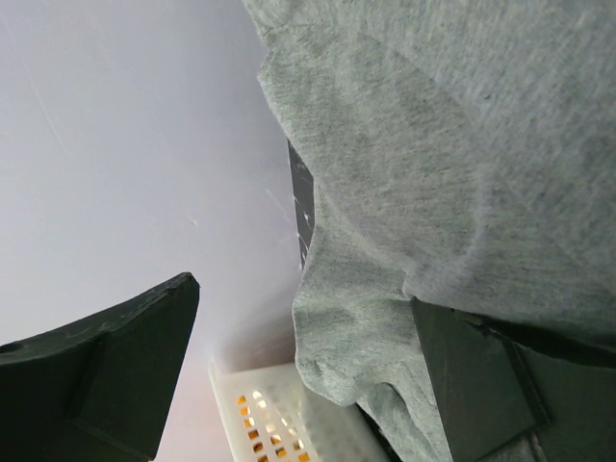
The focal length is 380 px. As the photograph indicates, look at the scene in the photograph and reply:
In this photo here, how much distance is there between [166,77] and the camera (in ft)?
0.634

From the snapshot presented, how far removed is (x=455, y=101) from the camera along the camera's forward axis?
0.271ft

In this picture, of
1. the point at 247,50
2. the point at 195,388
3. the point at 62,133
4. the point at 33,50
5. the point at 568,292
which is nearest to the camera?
the point at 568,292

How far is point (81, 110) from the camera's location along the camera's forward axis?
183mm

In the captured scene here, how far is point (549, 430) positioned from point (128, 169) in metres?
0.218

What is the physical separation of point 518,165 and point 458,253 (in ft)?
0.090

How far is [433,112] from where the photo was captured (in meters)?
0.087

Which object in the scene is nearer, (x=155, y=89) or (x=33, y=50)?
(x=33, y=50)

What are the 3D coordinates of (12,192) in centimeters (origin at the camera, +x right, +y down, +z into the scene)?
(-15.1, -2.2, 18.9)

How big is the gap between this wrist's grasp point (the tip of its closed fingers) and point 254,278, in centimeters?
17.6

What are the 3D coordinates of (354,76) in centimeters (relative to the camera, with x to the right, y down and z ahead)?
(1.2, -4.3, 10.1)

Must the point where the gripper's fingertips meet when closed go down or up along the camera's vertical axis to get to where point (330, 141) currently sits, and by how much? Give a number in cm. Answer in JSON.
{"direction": "up", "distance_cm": 4.7}

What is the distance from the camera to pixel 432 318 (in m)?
0.125

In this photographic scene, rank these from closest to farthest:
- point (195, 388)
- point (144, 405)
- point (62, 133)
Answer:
point (144, 405) < point (62, 133) < point (195, 388)

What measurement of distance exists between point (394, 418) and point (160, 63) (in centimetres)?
21.4

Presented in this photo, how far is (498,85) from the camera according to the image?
7.5 centimetres

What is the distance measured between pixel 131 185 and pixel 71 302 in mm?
93

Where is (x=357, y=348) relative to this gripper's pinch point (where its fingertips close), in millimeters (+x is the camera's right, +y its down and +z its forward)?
(23, 30, 12)

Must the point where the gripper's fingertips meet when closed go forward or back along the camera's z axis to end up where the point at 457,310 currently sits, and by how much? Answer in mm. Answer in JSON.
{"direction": "back", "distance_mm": 41}

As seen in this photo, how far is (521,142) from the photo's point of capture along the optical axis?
0.076 meters

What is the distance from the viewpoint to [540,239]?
81mm

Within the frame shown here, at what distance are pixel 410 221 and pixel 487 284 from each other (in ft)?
0.082

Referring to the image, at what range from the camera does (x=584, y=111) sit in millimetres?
68

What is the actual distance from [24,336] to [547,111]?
0.983 ft

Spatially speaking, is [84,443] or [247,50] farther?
[247,50]

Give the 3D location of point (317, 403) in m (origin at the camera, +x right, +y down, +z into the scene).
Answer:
(0.006, 0.142, 0.314)

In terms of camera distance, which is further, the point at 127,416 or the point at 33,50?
the point at 33,50
